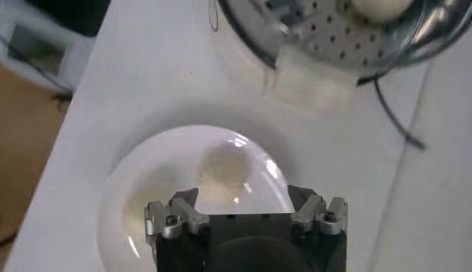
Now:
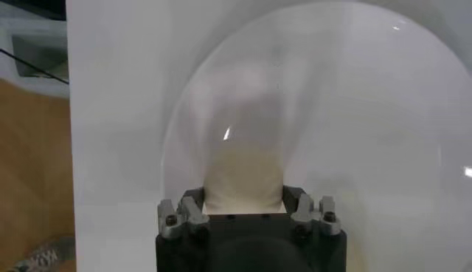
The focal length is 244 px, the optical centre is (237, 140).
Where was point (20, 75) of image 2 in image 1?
[7, 55]
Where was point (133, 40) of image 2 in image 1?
[114, 108]
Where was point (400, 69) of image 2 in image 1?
[259, 176]
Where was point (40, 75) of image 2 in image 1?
[25, 62]
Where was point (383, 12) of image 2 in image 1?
[256, 145]
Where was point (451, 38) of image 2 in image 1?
[294, 167]
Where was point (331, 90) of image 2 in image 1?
[220, 175]
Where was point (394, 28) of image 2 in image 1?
[260, 154]
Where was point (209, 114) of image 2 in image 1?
[143, 166]
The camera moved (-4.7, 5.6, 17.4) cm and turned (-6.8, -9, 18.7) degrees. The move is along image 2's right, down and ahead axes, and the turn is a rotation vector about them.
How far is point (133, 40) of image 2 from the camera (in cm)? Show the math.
Same point in image 1: (114, 108)
Lens distortion: small
Without the rotation = (114, 108) rotated by (6.8, 9, -18.7) degrees = (149, 115)
Disparity in y = 115 - 40 = 75 px
Pixels from centre = 115 - 140 = -25 px
Depth = (focal length * move down - pixels from centre * move ahead) / disparity = (244 * 5.6 - (-25) * 17.4) / 75 = (1366.4 - (-435)) / 75 = 1801.4 / 75 = 24.0 cm
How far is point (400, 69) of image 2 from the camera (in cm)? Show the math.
Same point in image 1: (259, 176)
Lens distortion: small
Without the rotation = (259, 176) rotated by (6.8, 9, -18.7) degrees = (304, 132)
Disparity in x = 304 - 400 = -96 px
Pixels from centre = 304 - 237 = 67 px
Depth = (focal length * move right - pixels from centre * move ahead) / disparity = (244 * (-4.7) - 67 * 17.4) / (-96) = (-1146.8 - 1165.8) / (-96) = -2312.6 / (-96) = 24.1 cm
